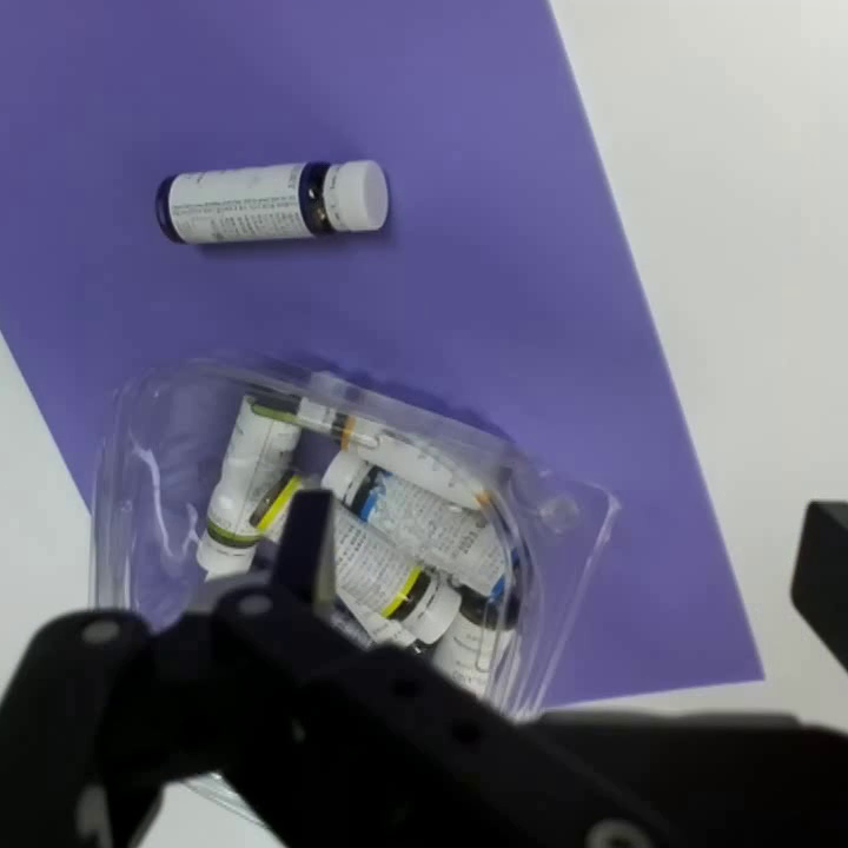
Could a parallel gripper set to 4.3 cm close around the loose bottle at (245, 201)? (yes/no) yes
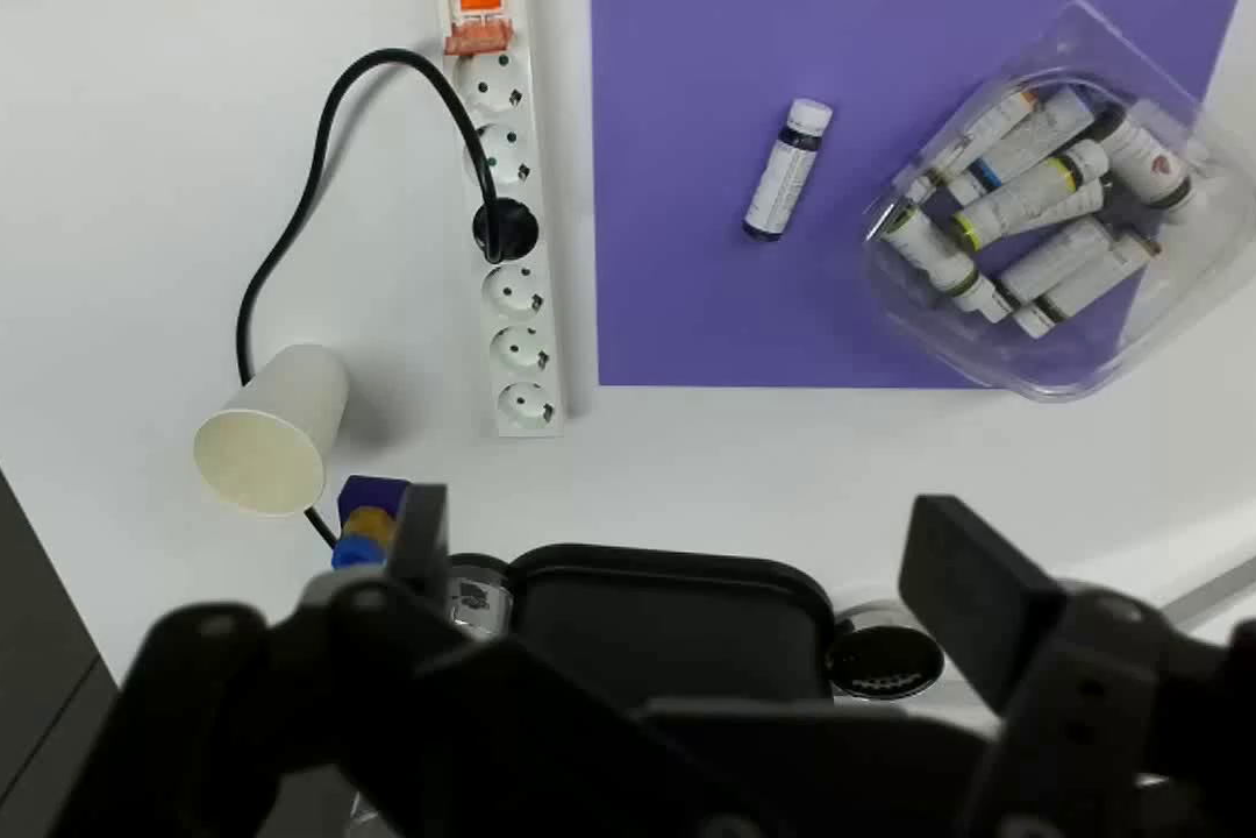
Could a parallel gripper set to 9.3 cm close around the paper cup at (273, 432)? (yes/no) yes
